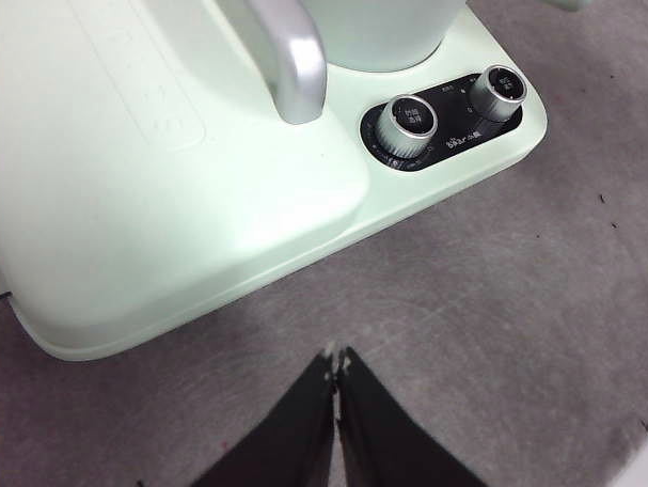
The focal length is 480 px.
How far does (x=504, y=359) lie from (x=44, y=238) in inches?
10.73

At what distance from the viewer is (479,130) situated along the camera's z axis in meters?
0.322

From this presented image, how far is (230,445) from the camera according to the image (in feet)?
0.838

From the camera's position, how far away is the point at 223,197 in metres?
0.215

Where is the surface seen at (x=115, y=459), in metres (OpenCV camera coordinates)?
(-0.101, 0.106, 0.240)

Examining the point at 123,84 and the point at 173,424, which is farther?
the point at 173,424

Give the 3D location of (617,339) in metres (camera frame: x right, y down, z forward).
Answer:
(0.215, 0.070, 0.352)

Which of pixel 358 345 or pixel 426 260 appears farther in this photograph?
pixel 426 260

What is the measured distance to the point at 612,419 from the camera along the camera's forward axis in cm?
32.1

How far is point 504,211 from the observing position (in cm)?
37.5

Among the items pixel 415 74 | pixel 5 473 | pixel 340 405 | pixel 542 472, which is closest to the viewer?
pixel 340 405

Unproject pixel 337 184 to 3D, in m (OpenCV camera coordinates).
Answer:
(0.007, -0.029, 0.233)

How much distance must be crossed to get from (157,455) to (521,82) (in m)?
0.316

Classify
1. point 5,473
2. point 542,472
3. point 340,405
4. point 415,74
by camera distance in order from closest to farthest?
point 340,405 < point 5,473 < point 542,472 < point 415,74

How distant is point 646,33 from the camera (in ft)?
1.802

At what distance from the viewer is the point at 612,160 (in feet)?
1.431

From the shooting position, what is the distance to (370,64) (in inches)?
12.30

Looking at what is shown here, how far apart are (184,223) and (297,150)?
0.217ft

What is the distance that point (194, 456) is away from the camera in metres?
0.249

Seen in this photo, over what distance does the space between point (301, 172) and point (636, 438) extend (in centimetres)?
29.0

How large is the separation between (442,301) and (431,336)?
0.027m

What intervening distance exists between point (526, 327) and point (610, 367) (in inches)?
2.69
